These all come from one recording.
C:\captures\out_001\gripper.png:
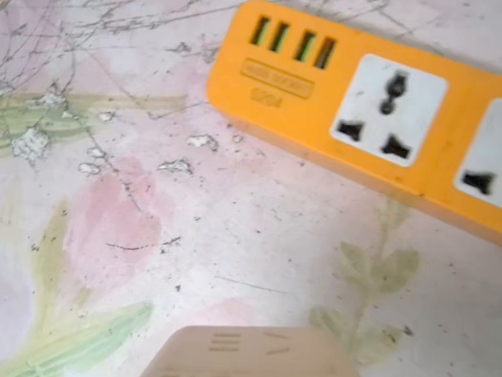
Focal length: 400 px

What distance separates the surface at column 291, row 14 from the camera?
0.179 m
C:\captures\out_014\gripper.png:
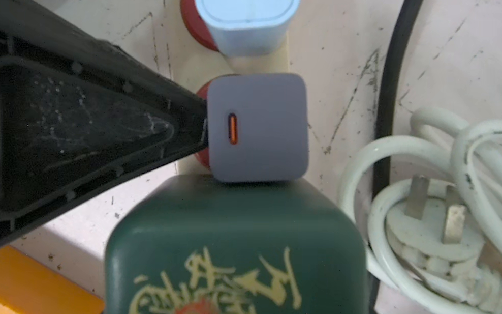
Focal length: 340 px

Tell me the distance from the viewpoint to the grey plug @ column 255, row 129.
0.096 m
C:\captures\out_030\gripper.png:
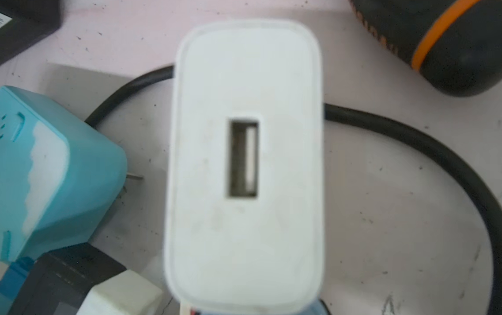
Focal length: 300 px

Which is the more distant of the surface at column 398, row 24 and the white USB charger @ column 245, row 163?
the surface at column 398, row 24
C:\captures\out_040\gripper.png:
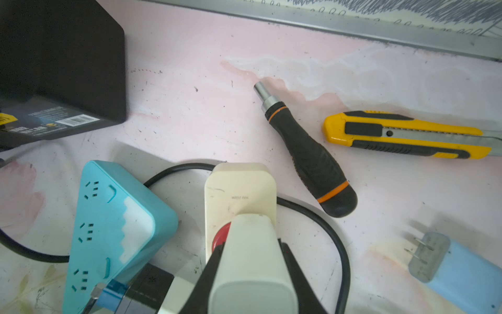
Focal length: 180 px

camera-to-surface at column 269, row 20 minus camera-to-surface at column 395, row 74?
0.042 m
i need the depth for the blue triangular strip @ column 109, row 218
0.180 m
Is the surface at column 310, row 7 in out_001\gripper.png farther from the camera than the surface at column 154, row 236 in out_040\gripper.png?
yes
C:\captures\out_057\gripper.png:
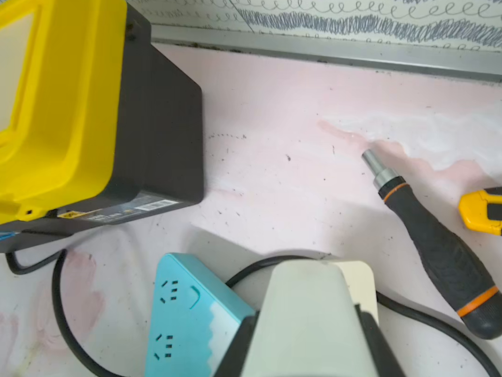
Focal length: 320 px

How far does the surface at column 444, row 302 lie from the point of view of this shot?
0.233 m
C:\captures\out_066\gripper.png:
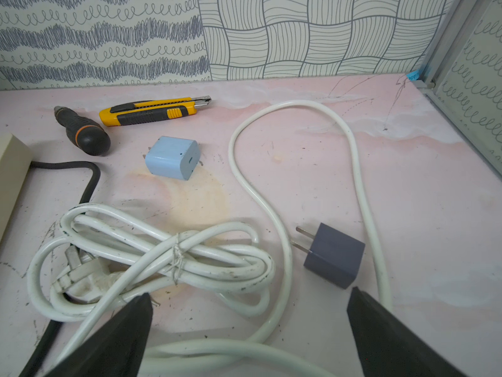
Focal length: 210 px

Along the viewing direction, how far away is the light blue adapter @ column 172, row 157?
0.219 m
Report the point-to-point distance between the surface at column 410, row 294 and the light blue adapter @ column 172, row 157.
0.232 m
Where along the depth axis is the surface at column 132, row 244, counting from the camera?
0.159 m
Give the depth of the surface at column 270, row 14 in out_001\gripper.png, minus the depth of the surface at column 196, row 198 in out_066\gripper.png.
-0.039 m
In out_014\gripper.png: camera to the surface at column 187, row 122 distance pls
0.113 m
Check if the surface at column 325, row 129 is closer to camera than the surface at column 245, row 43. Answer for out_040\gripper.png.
yes
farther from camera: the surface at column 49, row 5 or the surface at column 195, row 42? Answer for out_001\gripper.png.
the surface at column 49, row 5
